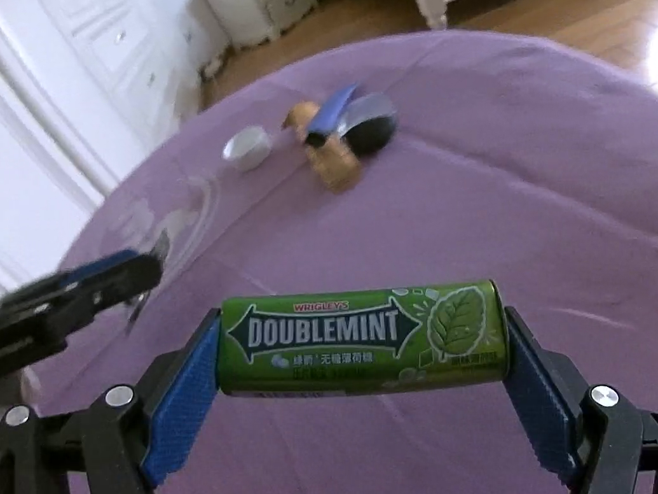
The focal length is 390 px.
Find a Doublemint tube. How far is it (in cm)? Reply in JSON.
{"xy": [363, 337], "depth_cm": 10.2}
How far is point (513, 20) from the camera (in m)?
1.466
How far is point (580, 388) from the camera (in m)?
0.073
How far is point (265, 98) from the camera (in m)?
0.367
